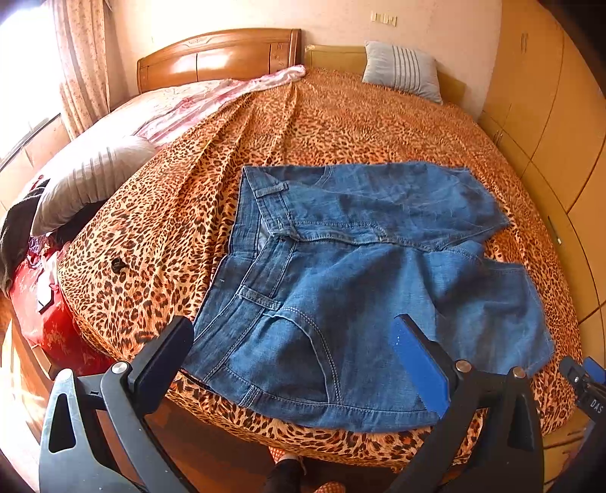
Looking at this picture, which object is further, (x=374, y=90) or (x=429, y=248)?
(x=374, y=90)

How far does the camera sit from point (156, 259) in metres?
0.298

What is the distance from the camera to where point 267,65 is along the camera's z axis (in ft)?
4.828

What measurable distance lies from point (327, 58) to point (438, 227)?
1764mm

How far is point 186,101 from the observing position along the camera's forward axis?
120.6cm

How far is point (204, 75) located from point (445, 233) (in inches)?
92.99

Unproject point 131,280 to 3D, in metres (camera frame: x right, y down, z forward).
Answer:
(-0.231, 0.042, 0.278)

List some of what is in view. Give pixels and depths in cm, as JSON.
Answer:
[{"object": "bed", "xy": [341, 113], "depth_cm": 65.7}, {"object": "blue denim pants", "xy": [360, 273], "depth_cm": 26.9}, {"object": "headboard", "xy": [219, 57], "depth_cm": 148.7}]

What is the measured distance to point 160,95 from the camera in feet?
5.071

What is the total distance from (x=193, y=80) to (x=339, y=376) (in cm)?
254.8

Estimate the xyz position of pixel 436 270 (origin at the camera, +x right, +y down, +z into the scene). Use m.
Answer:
(0.191, 0.026, 0.269)

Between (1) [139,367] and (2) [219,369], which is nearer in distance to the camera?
(1) [139,367]

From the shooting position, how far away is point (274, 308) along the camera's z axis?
249 mm

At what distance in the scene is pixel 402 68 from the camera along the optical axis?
3.455 feet

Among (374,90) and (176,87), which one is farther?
(176,87)

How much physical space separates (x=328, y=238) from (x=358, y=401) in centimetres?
20.6

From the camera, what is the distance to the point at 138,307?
0.842ft

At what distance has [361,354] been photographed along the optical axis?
0.726ft
